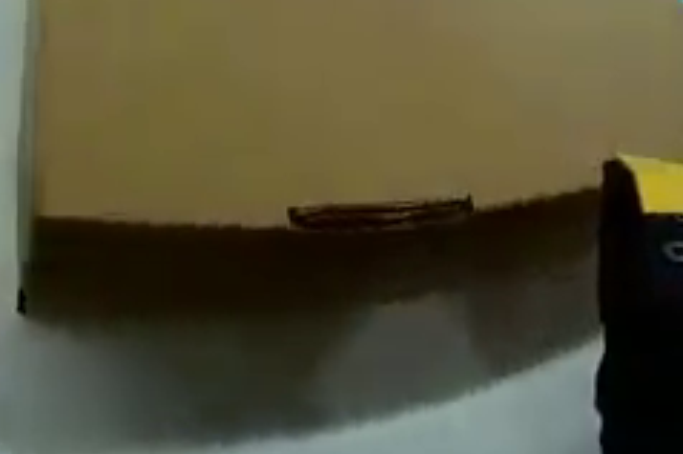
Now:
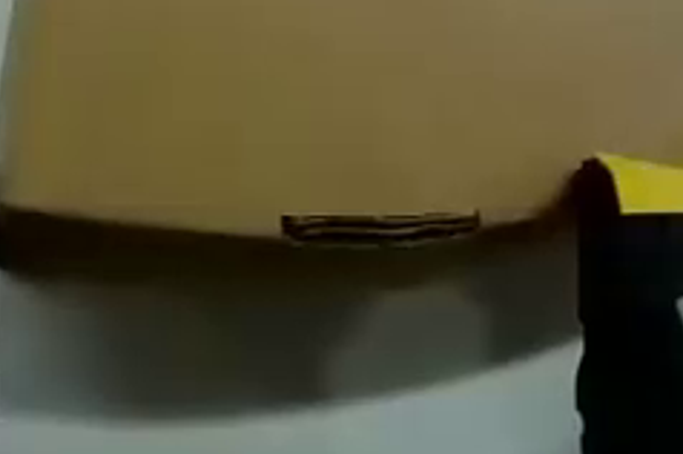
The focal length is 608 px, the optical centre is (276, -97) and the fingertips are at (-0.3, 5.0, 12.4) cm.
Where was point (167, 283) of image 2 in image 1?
[171, 319]
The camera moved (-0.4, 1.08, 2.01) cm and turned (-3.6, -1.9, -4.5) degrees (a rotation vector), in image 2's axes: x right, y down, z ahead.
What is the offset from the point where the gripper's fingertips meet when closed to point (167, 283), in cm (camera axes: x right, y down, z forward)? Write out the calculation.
Same point in image 1: (171, 319)
Lens distortion: too large to triangulate
Depth ~ 14.7 cm
Right of the camera ~ -3.1 cm
Down from the camera ~ 10.8 cm
From the fingertips = (right, down, depth) - fingertips = (-3.1, 10.8, 14.7) - (-0.3, 5.0, 12.4) = (-2.8, 5.8, 2.3) cm
Between the fingers? no
